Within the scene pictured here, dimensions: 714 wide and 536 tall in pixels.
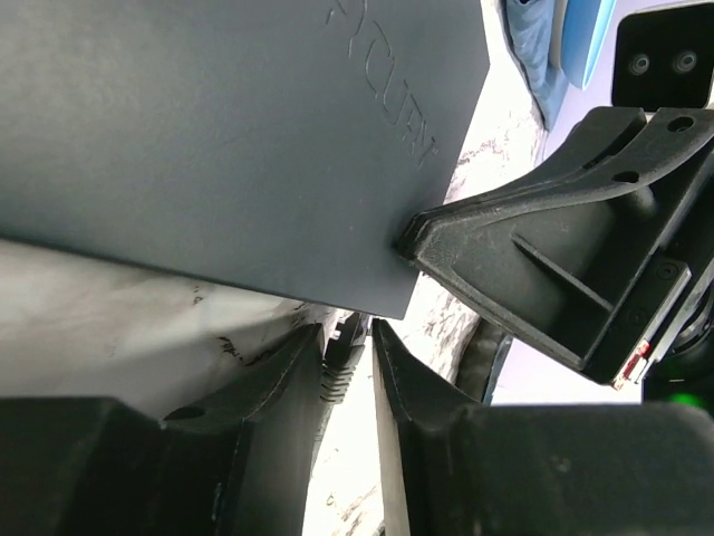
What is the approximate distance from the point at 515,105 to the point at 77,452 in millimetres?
383

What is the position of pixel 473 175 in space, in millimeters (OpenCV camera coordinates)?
(77, -66, 295)

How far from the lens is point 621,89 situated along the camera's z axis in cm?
19.9

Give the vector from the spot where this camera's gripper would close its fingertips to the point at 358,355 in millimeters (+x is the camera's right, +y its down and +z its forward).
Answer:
(6, 12, 14)

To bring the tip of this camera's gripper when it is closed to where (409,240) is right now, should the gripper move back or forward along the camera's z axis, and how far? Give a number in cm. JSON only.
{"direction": "back", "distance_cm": 2.5}

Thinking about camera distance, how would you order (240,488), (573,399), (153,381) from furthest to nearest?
1. (573,399)
2. (153,381)
3. (240,488)

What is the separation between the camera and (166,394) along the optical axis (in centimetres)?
9.8

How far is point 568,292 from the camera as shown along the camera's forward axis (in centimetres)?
15.1

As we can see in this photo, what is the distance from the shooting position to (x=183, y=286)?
0.303ft

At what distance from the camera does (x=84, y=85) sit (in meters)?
0.040

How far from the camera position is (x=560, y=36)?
353mm

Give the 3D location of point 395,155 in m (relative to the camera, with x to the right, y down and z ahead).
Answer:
(0.009, -0.029, 0.107)

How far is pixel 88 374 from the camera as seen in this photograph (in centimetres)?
7.8

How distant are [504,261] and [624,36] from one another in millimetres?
134

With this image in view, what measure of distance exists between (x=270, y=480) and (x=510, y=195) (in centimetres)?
10.5

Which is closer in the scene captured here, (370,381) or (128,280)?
(128,280)

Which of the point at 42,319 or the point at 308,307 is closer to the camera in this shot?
the point at 42,319

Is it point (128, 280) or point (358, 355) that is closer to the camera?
point (128, 280)

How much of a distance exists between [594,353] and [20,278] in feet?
0.521

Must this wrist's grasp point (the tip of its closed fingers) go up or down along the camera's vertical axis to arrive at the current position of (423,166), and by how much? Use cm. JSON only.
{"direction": "up", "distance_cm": 4.9}

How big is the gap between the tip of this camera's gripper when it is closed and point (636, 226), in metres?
0.109

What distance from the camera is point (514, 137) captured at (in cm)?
39.1

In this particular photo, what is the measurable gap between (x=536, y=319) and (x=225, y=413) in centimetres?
11.4

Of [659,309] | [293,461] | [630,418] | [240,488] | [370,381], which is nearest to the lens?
[630,418]

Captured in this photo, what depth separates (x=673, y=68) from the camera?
18.1 centimetres

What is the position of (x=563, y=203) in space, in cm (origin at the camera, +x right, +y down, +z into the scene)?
(6.3, -2.1, 13.4)
